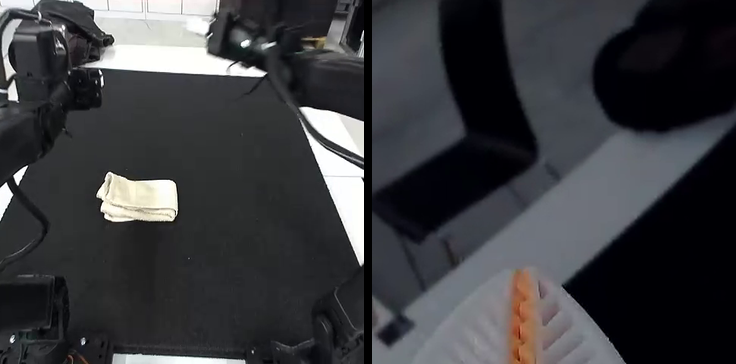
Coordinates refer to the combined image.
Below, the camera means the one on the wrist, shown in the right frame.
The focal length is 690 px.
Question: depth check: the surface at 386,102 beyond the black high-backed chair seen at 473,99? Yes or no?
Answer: Yes

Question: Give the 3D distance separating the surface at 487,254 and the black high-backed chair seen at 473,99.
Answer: 1.05 m

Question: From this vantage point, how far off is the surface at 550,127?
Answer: 3.16 m

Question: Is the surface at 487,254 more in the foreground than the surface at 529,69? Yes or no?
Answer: Yes

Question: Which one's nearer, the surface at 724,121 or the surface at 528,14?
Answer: The surface at 724,121

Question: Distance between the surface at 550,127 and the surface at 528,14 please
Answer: 2.04 m

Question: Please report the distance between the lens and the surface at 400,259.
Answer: 2.88 m

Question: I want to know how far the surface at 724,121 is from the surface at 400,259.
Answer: 2.15 m

